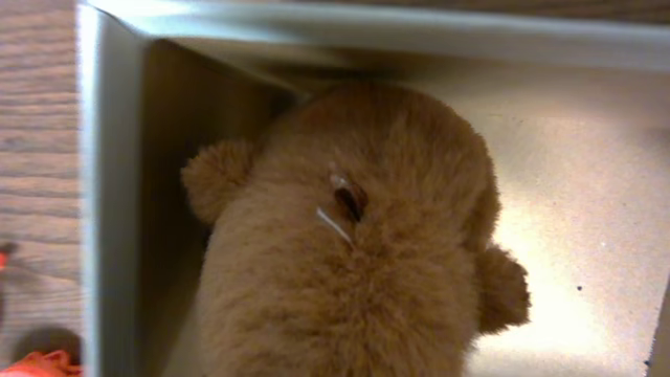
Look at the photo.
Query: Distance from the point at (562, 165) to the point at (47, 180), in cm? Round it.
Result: It comes to 24 cm.
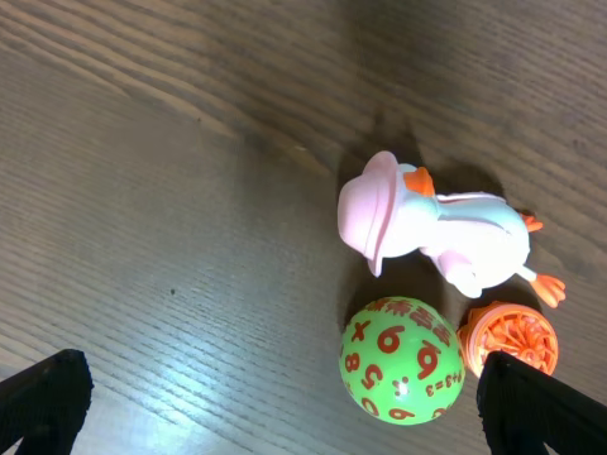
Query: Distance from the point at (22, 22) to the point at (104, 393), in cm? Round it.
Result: It comes to 24 cm.
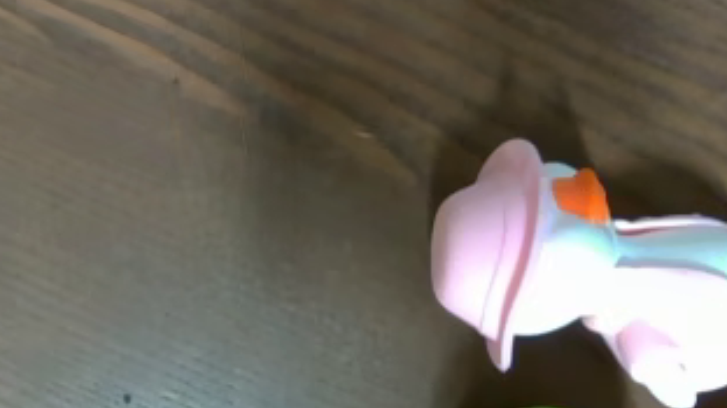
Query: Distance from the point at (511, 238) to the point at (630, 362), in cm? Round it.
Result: It comes to 6 cm.
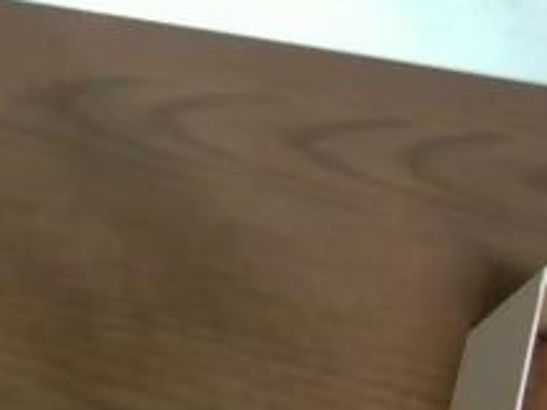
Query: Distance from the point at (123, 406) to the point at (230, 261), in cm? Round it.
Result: It comes to 14 cm.
